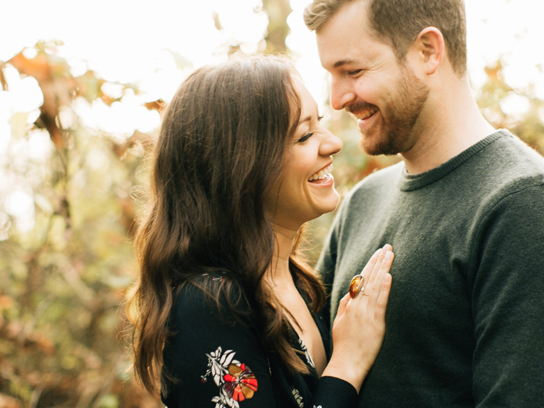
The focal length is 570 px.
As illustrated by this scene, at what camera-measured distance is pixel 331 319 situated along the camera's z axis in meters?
2.17

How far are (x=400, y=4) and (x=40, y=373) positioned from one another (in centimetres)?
438

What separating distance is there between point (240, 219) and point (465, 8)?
43.7 inches

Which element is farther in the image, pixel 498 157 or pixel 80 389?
pixel 80 389

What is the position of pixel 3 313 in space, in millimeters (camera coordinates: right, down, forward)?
(-2167, 883, 4777)

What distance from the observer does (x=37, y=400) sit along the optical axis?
4.29 metres

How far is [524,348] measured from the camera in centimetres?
135

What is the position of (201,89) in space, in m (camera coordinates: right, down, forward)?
(-0.22, -0.36, 1.81)

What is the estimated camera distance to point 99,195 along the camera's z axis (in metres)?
5.34

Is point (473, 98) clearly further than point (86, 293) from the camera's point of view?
No

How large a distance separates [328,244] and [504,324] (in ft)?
3.94

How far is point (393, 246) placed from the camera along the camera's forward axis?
190 centimetres

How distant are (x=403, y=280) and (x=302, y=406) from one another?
1.58 feet

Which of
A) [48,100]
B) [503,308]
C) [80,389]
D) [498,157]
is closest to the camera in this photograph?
[503,308]

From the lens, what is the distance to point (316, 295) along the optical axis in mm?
2254

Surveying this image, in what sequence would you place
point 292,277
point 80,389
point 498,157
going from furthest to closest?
point 80,389
point 292,277
point 498,157

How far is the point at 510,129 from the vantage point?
411cm

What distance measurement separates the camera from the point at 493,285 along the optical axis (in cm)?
143

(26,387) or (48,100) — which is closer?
(48,100)

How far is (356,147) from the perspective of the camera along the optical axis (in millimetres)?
3577

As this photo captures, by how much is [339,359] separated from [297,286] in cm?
44

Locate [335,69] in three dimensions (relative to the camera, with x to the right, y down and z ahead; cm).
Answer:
(22, -47, 197)

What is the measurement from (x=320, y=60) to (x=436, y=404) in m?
1.20
